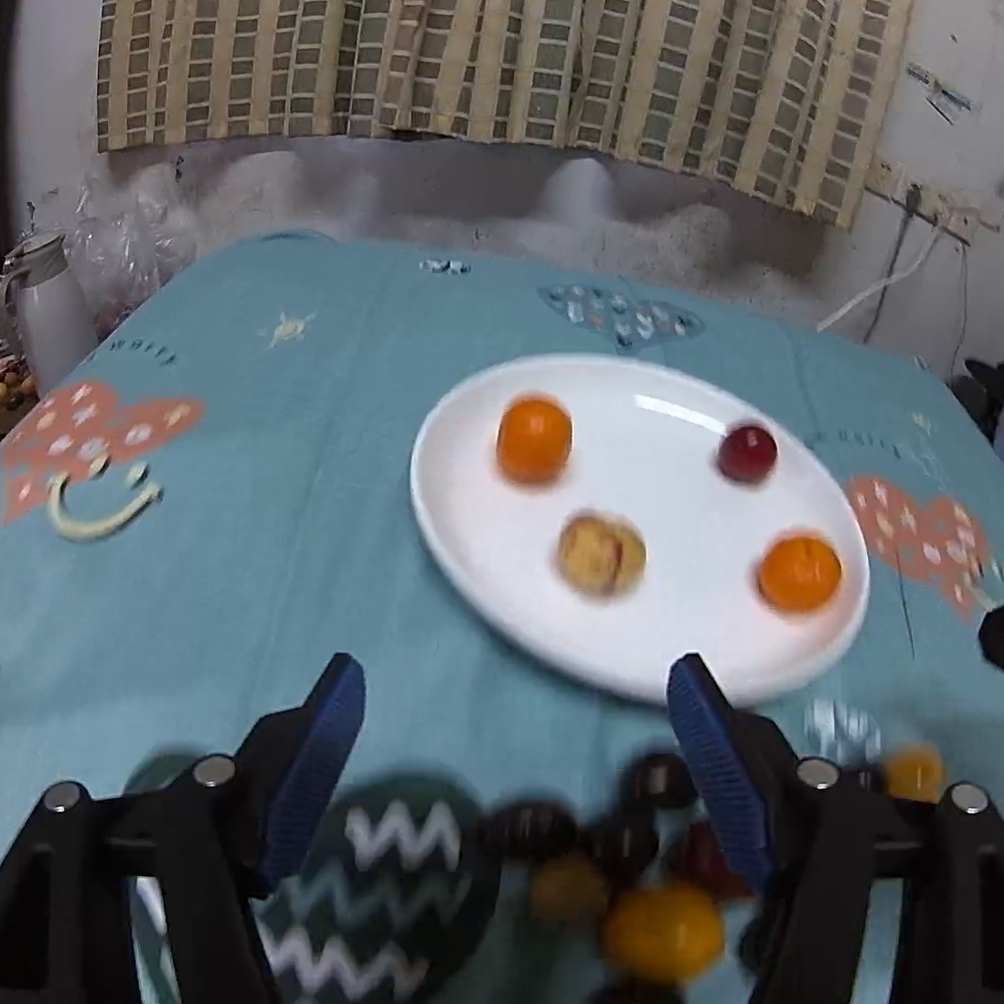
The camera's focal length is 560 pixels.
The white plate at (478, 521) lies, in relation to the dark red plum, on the left side of it in the image.
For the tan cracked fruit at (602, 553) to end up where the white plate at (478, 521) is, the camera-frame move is 5.7 cm to the left, 1.4 cm up and 4.1 cm forward.
